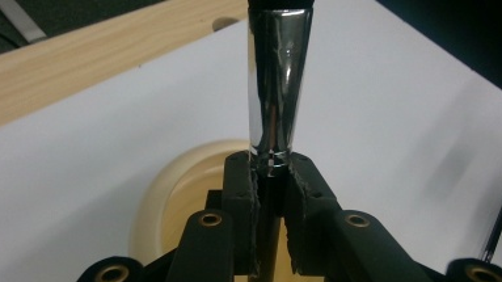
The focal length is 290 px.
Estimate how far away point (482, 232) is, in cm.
27.8
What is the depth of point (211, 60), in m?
0.308
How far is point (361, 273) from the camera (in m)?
0.056
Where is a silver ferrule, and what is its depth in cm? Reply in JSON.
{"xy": [278, 26], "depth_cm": 6.8}
